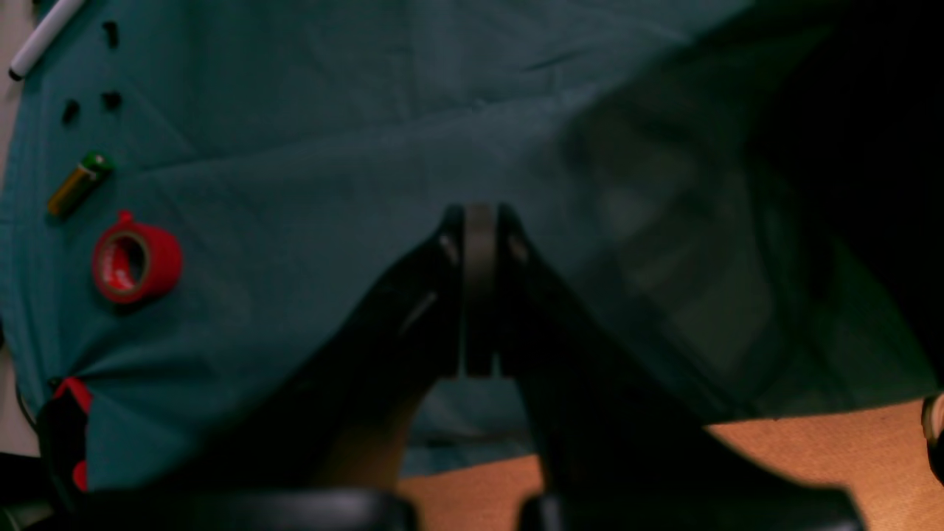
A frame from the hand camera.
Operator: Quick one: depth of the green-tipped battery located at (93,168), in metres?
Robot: Around 0.245 m.
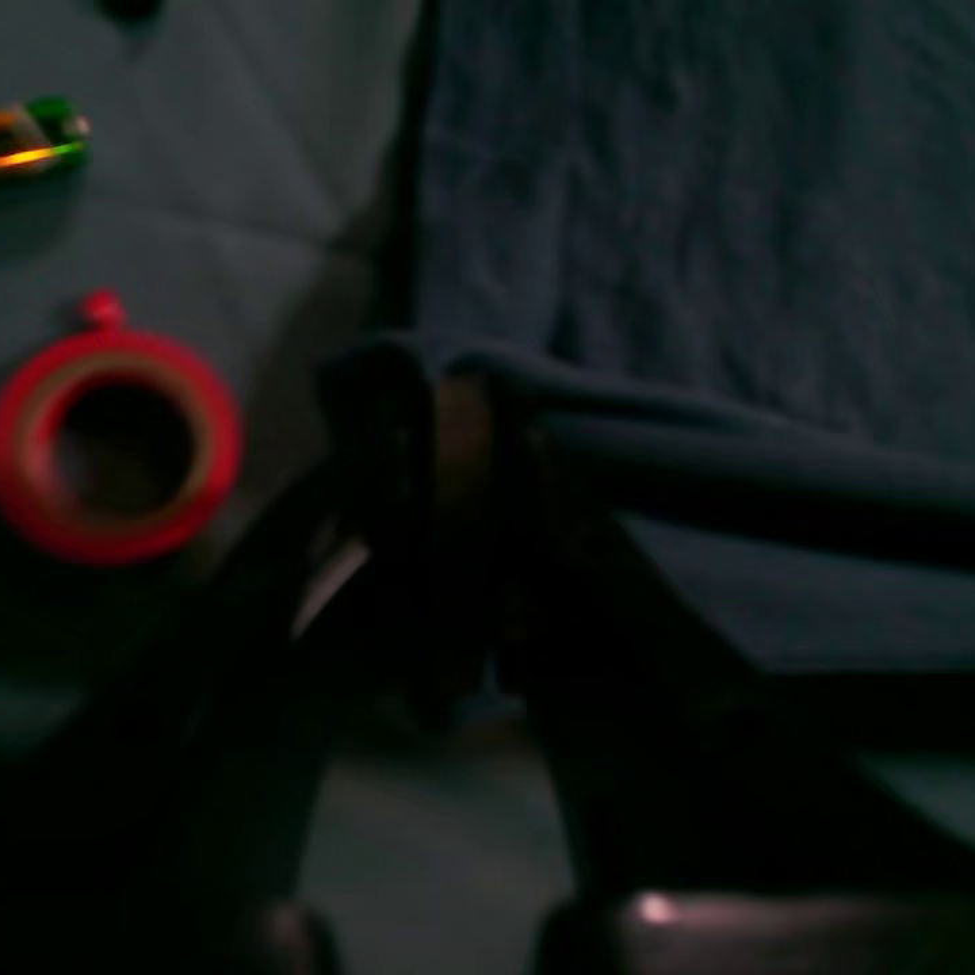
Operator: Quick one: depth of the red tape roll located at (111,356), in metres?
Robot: Around 0.149 m.
